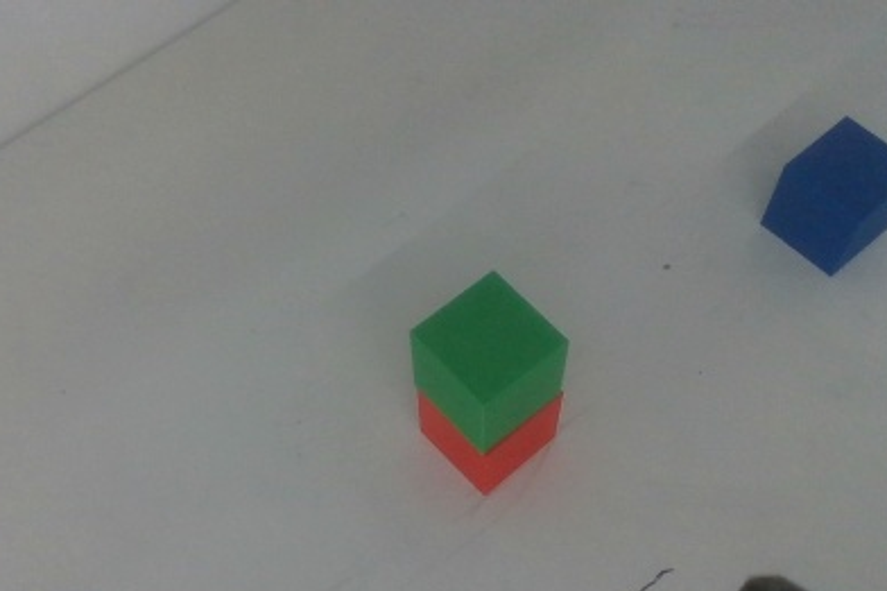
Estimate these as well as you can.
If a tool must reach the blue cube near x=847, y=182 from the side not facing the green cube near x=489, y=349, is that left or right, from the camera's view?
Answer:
Right.
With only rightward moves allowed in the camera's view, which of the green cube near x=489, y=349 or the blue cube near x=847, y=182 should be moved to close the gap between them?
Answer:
The green cube.
